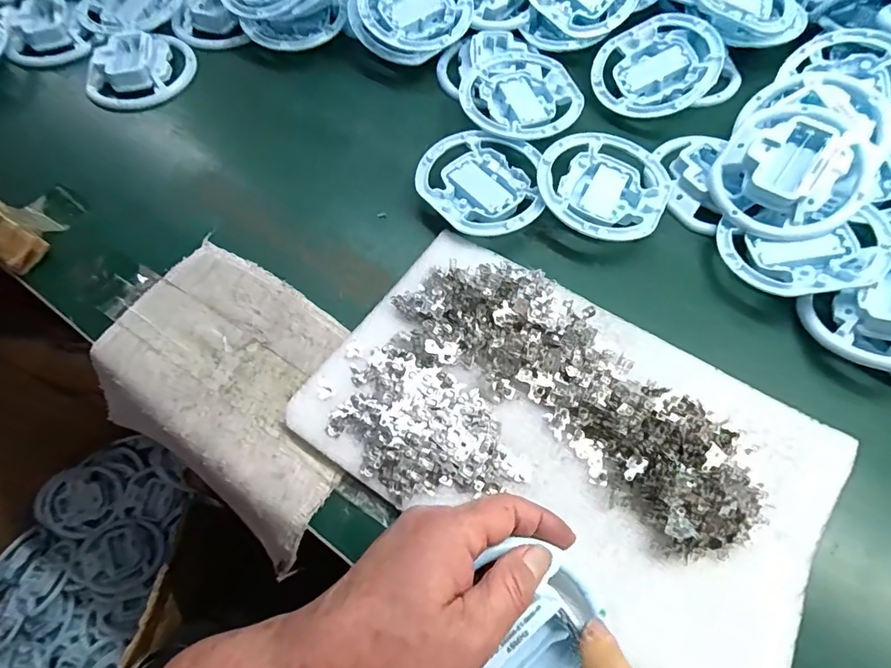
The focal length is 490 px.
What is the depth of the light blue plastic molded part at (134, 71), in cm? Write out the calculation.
Opposite edges: (87, 72), (196, 71)
Physical size: about 10.4 cm
Size in the image = sqrt((196 - 87)^2 + (72 - 71)^2) = 109 px
Distance = focal length * physical size / size in the image = 490 * 10.4 / 109 = 46.8 cm
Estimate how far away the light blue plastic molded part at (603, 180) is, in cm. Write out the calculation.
Opposite edges: (537, 184), (669, 184)
Physical size: about 10.4 cm
Size in the image = 669 - 537 = 132 px
Distance = focal length * physical size / size in the image = 490 * 10.4 / 132 = 38.6 cm
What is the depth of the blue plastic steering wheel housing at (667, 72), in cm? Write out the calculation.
Opposite edges: (592, 64), (725, 63)
Physical size: about 12.0 cm
Size in the image = sqrt((725 - 592)^2 + (64 - 63)^2) = 133 px
Distance = focal length * physical size / size in the image = 490 * 12.0 / 133 = 44.2 cm
